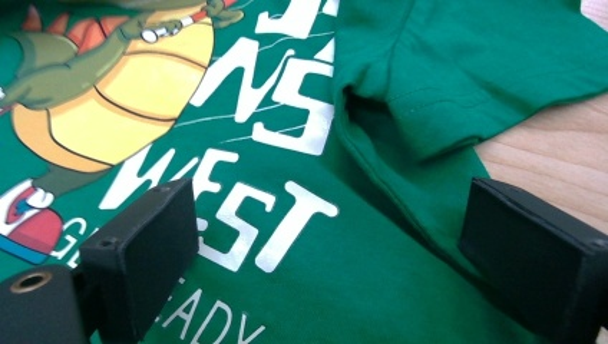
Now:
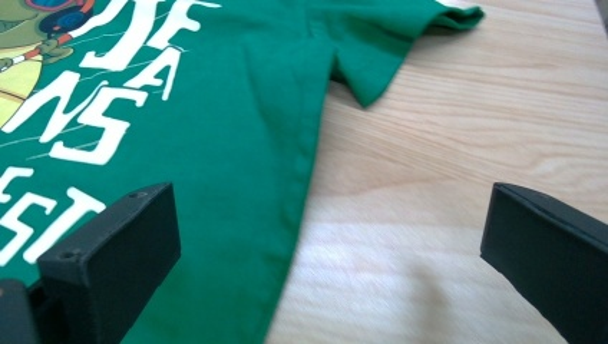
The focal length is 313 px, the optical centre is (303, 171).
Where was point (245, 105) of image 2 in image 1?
[433, 23]
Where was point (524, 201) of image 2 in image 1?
on the gripper
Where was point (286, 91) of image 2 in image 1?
[477, 18]
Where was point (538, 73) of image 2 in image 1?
out of view
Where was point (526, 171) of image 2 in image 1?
out of view
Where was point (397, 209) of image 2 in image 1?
[596, 157]
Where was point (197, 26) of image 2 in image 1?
out of view
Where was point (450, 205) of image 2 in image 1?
out of view
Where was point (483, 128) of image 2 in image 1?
out of view
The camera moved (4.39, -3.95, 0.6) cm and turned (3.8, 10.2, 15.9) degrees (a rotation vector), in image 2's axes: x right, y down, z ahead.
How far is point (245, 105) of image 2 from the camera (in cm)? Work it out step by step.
In image 1: (433, 23)
Lens distortion: small
Corrected for the turn = (433, 23) rotated by (-3.8, -10.2, -15.9) degrees = (331, 33)
Disparity in x = 331 - 245 = 86 px
Pixels from centre = 331 - 303 = 28 px
Depth = (focal length * move right - pixels from centre * move ahead) / disparity = (313 * 4.39 - 28 * 0.6) / 86 = (1374.07 - 16.8) / 86 = 1357.27 / 86 = 15.8 cm
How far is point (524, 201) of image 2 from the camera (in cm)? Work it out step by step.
In image 1: it moves with the camera, so can't triangulate
Depth: about 7.2 cm
